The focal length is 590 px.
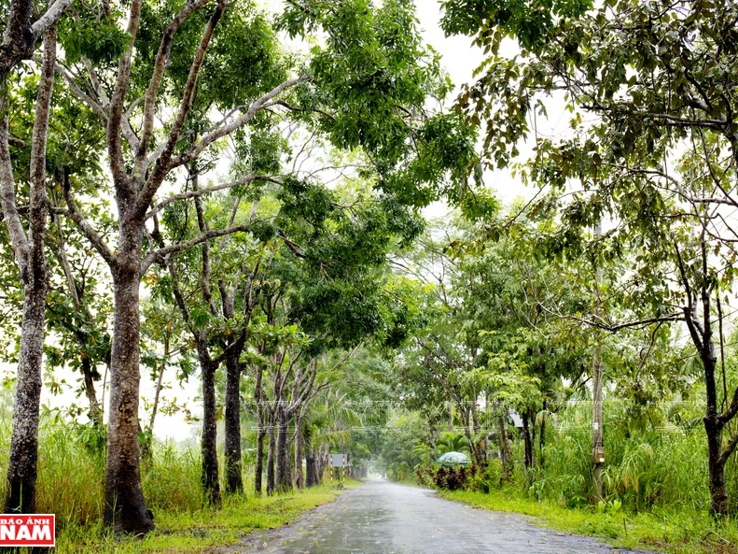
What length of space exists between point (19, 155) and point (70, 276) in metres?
2.66

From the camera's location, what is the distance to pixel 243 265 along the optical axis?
1502cm

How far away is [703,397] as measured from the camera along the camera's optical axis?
13.5 meters

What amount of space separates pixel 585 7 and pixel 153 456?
1087cm

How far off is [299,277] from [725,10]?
41.0ft

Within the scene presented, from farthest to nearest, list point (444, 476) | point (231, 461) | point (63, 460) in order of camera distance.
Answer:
point (444, 476) → point (231, 461) → point (63, 460)

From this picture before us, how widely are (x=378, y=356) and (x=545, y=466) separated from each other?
1000cm

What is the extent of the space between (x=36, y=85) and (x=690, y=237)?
11.1 meters

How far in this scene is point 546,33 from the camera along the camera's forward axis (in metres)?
5.41

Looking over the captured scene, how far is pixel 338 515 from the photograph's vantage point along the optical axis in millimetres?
14135

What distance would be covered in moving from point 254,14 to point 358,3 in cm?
448

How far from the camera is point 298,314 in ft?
53.8

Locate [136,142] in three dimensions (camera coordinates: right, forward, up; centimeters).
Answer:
(-402, 1015, 233)

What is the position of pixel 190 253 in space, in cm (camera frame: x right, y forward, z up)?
(-414, 1363, 54)

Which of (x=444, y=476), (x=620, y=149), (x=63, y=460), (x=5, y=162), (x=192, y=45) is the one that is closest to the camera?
(x=620, y=149)

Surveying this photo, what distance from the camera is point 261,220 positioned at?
11159 millimetres

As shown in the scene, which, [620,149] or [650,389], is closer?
[620,149]

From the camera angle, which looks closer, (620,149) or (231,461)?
(620,149)

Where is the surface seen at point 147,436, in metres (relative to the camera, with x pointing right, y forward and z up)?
(-4.31, 11.43, -3.11)

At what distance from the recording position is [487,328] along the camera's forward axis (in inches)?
761

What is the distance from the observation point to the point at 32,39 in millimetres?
4542

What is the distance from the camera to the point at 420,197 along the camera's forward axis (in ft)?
32.1

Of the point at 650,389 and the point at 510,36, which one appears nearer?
the point at 510,36
